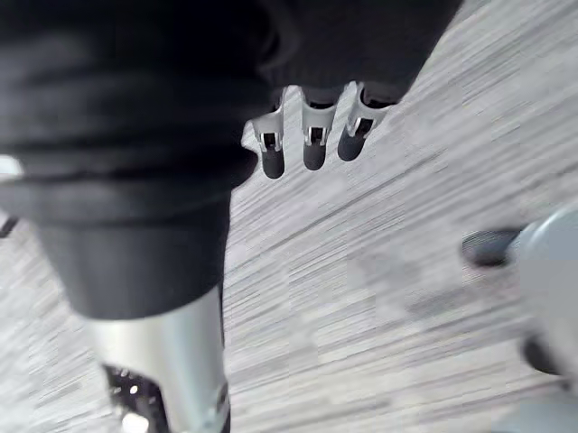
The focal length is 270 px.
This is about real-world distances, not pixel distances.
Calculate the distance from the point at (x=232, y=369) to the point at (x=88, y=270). approx 87.5 centimetres
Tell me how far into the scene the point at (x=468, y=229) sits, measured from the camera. That's 55.6 centimetres.
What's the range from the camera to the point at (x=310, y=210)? Somewhere near 70.7 centimetres.
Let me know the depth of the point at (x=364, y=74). Its depth is about 7.8 centimetres.
